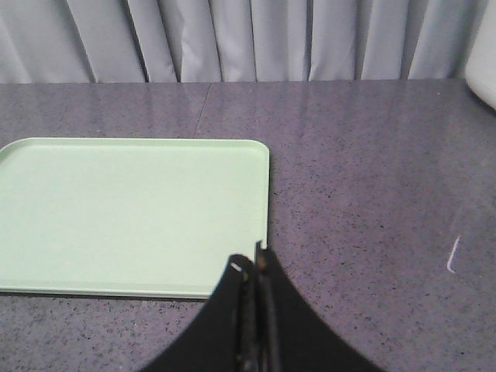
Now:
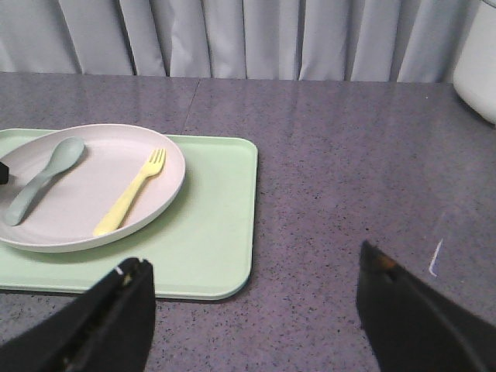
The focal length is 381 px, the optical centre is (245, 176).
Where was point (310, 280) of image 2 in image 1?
[325, 279]
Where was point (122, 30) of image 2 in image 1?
[133, 38]
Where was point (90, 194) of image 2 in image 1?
[106, 199]
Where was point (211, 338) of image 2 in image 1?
hidden
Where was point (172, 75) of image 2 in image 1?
[183, 81]
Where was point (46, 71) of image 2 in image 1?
[61, 81]
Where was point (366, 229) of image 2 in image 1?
[381, 227]
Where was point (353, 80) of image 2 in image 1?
[363, 78]
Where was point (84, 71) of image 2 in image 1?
[97, 80]
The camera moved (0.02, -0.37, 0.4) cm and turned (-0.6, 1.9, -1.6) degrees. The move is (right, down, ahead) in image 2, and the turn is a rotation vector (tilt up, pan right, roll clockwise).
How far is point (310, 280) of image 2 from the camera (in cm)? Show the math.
In image 1: (325, 279)
Lens distortion: small
Without the rotation = (325, 279) rotated by (0.6, -1.9, 1.6) degrees = (309, 276)
Parallax in y = 276 - 280 = -4 px, too small to triangulate
Depth ≈ 35.5 cm
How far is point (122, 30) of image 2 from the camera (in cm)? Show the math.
In image 1: (133, 38)
Lens distortion: small
Without the rotation = (133, 38) rotated by (0.6, -1.9, 1.6) degrees = (123, 29)
Parallax in x = 123 - 122 = 1 px, too small to triangulate
Depth ≈ 70.8 cm
